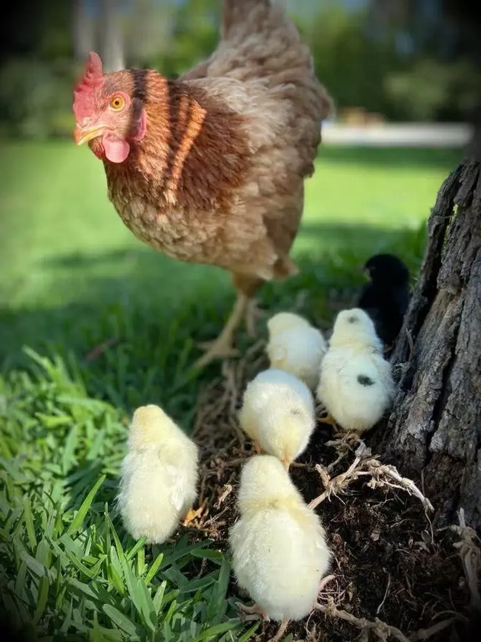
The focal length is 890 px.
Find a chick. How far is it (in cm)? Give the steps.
Location: (276, 543)
Edge pixels: (261, 456), (284, 629)
Apparent size = sqrt((284 - 261)^2 + (629 - 456)^2) = 175 px
Physical size ≈ 9.0 cm
Depth = focal length * physical size / apparent size = 890 * 9.0 / 175 = 45.8 cm
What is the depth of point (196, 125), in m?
0.590
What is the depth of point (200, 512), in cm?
53.7
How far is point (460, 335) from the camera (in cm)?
47.5
